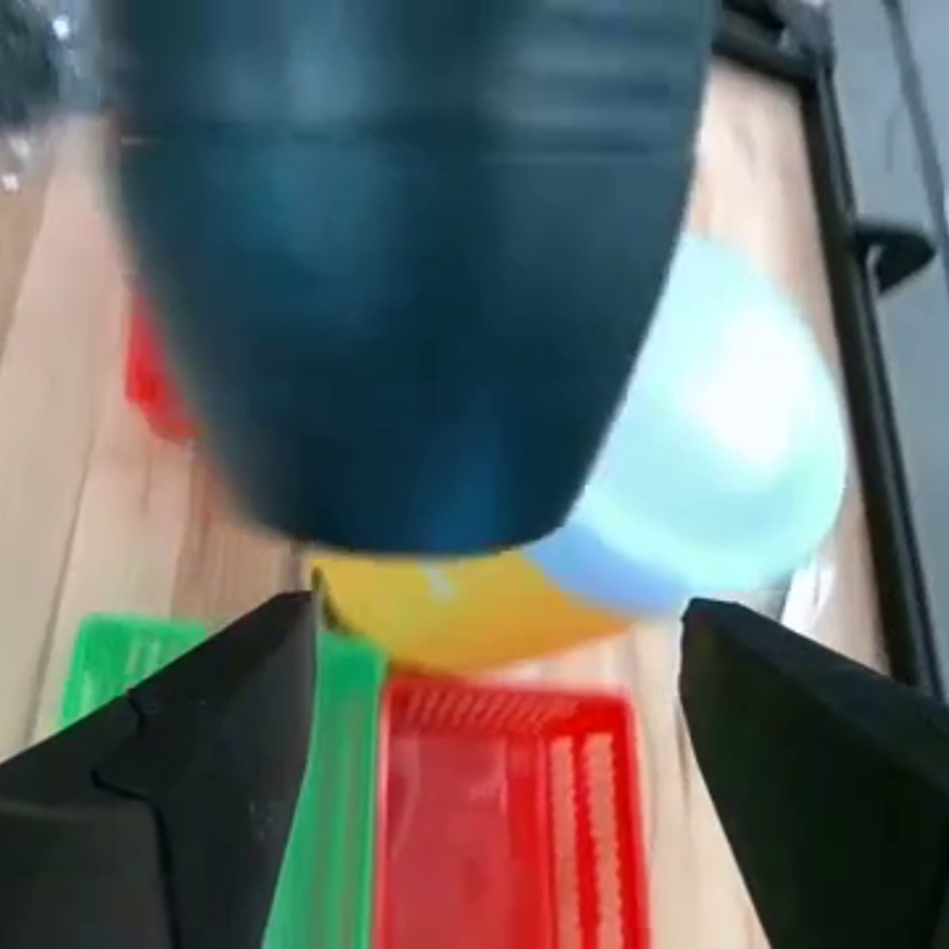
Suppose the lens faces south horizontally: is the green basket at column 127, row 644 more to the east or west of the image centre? east
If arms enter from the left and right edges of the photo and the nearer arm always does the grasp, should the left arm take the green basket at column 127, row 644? yes
